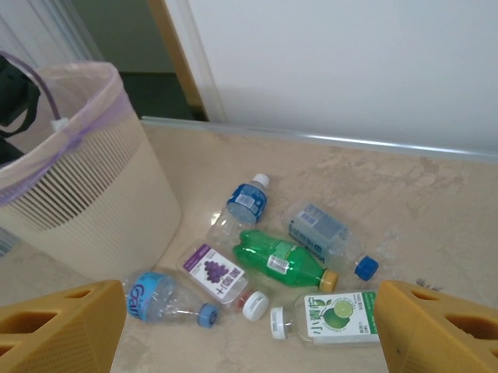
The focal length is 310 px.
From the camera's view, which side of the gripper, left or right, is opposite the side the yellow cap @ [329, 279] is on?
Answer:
left
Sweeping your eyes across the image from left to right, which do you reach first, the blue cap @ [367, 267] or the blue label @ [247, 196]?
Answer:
the blue label
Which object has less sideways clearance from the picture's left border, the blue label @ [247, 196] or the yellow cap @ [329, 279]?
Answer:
the blue label
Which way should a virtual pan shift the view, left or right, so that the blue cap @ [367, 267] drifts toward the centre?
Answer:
right
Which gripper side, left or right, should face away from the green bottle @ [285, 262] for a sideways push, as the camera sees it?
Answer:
left
